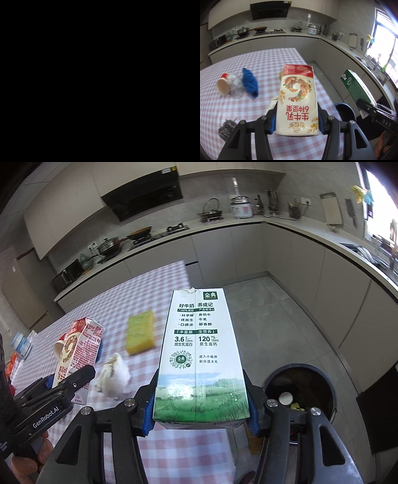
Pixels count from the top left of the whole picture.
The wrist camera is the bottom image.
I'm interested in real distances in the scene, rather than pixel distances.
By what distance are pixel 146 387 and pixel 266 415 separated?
7.3 cm

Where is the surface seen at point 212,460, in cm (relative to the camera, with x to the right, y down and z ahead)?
(1.6, 16.5, 13.2)

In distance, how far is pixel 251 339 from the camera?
51.00 inches

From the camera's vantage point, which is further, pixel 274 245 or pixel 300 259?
pixel 274 245

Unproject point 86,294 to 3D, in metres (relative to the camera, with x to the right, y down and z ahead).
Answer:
(-1.474, -0.404, 1.637)

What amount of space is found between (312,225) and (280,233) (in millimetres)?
375

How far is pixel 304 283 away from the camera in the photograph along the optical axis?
3.857ft

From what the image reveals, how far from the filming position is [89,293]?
164.9cm

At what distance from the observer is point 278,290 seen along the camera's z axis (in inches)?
65.59

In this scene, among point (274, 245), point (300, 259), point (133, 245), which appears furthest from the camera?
point (133, 245)

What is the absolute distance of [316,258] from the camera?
0.87 m

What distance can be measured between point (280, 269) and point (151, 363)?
5.692ft

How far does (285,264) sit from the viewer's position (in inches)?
53.18

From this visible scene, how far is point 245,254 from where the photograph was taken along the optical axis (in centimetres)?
167.9

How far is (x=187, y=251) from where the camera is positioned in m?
1.57

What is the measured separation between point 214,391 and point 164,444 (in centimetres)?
15.3

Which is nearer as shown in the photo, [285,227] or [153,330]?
[153,330]
